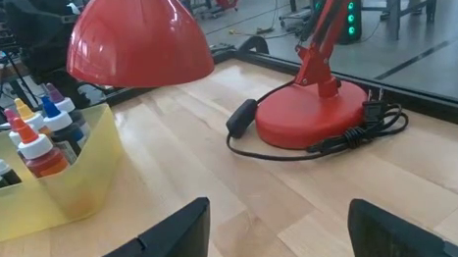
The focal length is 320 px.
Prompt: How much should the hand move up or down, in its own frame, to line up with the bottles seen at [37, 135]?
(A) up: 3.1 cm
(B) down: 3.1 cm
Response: B

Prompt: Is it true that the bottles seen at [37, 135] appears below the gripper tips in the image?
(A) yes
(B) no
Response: B

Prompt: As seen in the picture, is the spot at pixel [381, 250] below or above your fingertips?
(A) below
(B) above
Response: A

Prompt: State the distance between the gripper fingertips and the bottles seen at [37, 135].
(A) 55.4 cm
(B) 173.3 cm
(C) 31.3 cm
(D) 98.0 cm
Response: C

